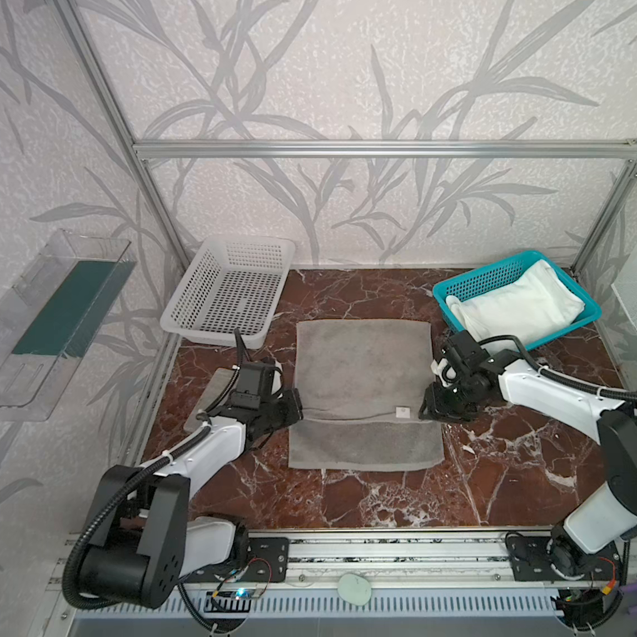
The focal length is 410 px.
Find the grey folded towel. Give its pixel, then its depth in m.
(360, 382), 0.985 m
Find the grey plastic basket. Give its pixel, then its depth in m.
(233, 285), 1.204 m
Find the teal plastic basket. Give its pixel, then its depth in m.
(491, 276), 1.129 m
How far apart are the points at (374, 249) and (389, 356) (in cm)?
36.3
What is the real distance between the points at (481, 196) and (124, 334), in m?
0.969
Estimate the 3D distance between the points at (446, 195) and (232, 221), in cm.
60.1
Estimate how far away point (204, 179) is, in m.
1.054
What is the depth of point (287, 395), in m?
0.827
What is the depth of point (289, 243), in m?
1.180
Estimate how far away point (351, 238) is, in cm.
121.2
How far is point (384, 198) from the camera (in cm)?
111.3
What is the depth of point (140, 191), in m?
1.035
